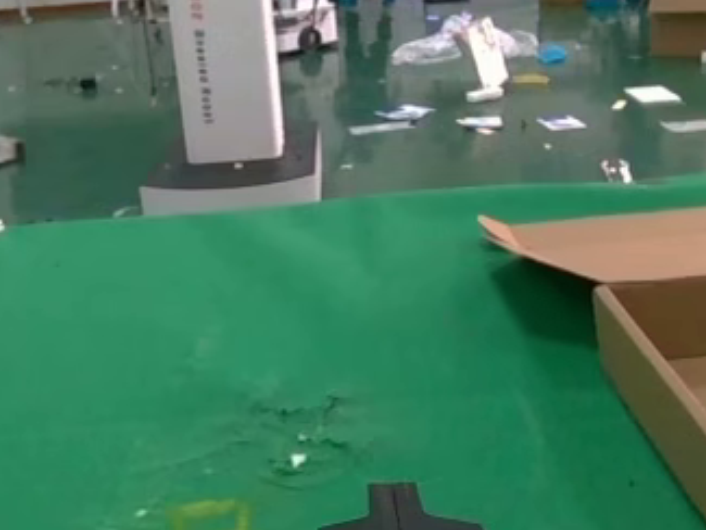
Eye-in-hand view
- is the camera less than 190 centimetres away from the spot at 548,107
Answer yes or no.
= No.
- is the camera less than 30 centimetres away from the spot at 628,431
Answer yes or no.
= No.
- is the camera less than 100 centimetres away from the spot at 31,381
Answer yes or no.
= Yes.
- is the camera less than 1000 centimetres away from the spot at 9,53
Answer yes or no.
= Yes.
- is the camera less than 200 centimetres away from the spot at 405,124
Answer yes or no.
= No.
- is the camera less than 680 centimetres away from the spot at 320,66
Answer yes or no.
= Yes.
